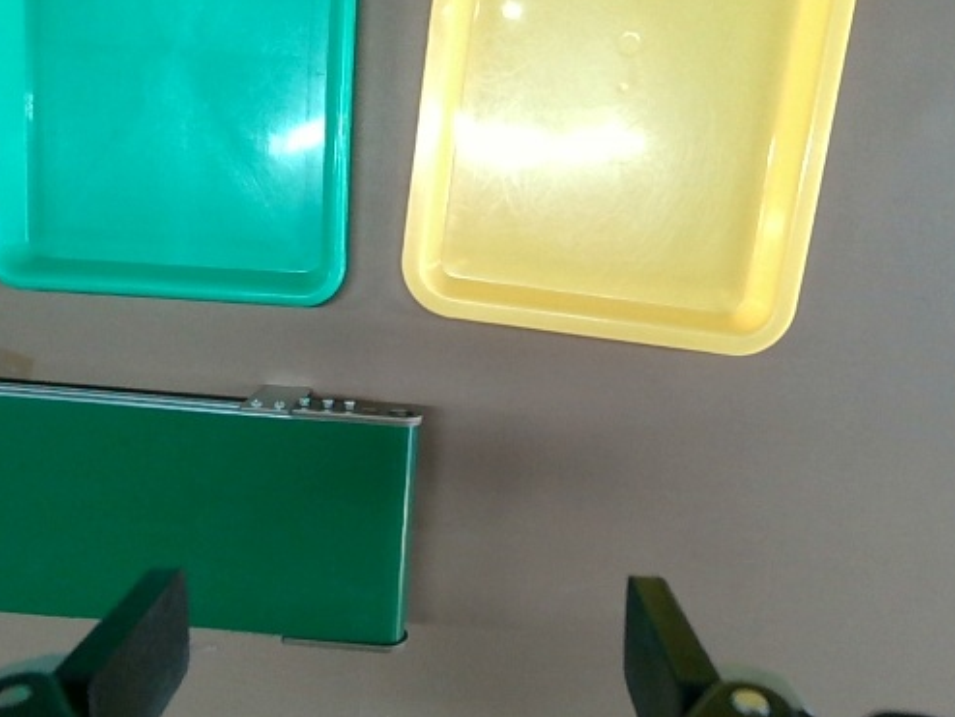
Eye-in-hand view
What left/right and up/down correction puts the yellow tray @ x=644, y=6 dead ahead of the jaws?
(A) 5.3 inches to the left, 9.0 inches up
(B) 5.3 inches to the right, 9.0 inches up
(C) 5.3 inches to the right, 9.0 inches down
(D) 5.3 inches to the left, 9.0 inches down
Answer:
(B) 5.3 inches to the right, 9.0 inches up
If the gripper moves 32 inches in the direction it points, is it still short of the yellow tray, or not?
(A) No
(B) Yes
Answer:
(A) No
